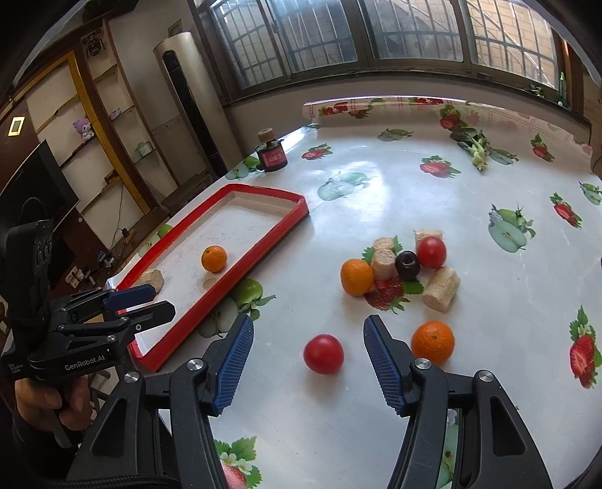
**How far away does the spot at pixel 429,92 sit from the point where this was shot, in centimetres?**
89 centimeters

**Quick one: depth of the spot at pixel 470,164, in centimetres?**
33 centimeters

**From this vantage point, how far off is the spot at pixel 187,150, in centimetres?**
184 centimeters

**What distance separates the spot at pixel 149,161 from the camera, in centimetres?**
158 centimeters

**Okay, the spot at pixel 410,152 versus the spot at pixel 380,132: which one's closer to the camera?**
the spot at pixel 410,152

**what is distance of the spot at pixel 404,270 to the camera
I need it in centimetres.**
21 centimeters

